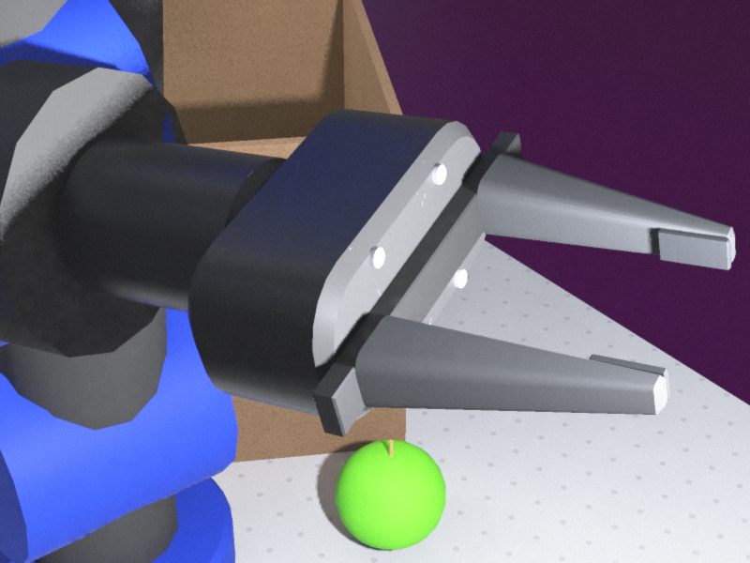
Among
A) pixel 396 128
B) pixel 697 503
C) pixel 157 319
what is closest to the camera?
pixel 396 128

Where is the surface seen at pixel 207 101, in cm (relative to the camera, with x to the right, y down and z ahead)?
(-12.2, -13.1, 97.2)

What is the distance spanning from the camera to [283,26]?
949 millimetres

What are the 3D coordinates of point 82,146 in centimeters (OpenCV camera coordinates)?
(-8.1, -3.7, 36.8)

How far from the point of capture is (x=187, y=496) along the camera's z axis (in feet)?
2.47

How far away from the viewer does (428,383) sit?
29.5 cm

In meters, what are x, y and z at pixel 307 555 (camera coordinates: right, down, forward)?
(-0.039, 0.157, 0.764)

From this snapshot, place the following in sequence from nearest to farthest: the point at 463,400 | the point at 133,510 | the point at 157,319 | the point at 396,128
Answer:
the point at 463,400 < the point at 396,128 < the point at 157,319 < the point at 133,510

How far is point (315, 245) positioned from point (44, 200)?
9.0cm

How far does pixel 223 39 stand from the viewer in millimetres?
948

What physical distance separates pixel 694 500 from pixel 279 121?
1.343 feet

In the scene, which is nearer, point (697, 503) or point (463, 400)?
point (463, 400)

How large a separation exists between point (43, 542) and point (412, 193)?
1.281ft

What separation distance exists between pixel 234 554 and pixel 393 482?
3.97 inches

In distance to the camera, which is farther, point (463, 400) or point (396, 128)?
point (396, 128)

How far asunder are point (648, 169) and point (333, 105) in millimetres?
2270

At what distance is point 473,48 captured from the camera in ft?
12.31

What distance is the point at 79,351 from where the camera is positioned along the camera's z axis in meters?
0.38

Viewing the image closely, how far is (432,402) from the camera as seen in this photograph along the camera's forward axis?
0.979ft

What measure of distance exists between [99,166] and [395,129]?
0.267 feet

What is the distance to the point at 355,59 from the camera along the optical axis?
0.90 meters

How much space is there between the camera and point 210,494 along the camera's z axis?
2.479 ft

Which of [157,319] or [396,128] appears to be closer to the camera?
[396,128]
